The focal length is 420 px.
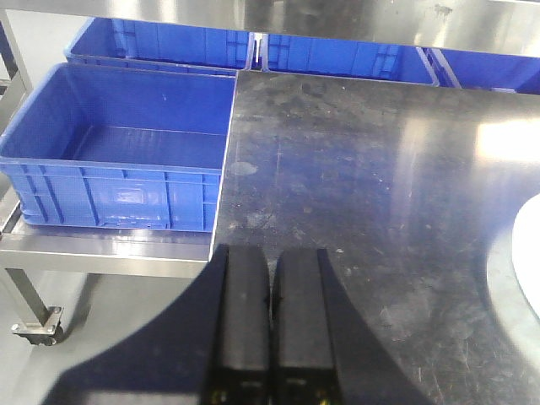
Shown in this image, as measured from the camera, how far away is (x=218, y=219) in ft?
1.084

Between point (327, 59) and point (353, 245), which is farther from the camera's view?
point (327, 59)

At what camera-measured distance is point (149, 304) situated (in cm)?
120.5

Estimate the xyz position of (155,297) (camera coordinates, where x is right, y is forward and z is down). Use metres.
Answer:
(-0.299, 1.219, 0.339)

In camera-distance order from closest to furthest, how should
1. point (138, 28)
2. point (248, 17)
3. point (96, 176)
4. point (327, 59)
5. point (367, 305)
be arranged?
1. point (367, 305)
2. point (248, 17)
3. point (96, 176)
4. point (327, 59)
5. point (138, 28)

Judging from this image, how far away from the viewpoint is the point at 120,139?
987mm

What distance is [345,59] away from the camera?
3.459ft

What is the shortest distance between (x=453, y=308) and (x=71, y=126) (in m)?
0.889

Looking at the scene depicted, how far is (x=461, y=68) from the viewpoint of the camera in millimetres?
1055

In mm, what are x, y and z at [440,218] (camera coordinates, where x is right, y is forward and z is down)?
(149, 345, 31)

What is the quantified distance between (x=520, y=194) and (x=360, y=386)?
1.237 ft

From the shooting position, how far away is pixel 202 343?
0.074 m

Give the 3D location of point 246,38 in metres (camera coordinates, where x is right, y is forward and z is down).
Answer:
(-0.032, 1.142, -0.388)

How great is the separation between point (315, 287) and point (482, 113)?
441 millimetres

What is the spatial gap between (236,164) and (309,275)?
0.279 meters

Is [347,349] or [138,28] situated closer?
[347,349]

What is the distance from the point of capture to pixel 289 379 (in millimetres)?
76

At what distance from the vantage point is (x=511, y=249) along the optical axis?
0.328m

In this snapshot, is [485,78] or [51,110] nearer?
[51,110]

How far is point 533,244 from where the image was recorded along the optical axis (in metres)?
0.319

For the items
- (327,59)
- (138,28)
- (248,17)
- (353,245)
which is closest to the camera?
(353,245)

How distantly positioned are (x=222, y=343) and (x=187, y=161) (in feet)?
2.909

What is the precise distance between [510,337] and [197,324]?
0.274 meters
